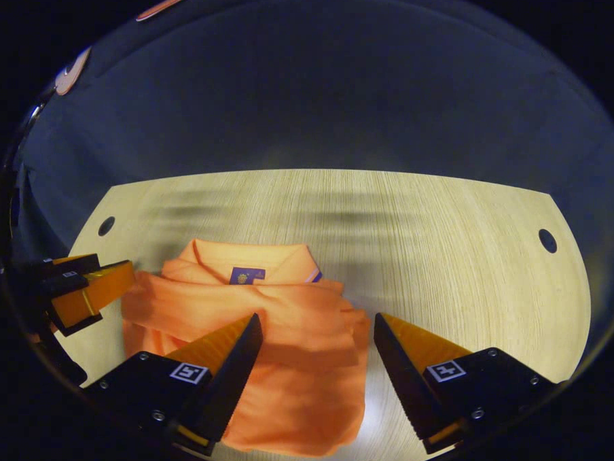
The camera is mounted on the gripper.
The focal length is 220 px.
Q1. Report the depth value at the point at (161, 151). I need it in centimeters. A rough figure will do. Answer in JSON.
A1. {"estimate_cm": 30}

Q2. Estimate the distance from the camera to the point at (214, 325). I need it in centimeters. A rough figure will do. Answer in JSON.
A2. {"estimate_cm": 19}

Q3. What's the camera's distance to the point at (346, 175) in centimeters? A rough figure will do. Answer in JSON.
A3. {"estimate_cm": 33}

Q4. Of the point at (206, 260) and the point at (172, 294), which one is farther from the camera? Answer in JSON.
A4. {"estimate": "point at (206, 260)"}

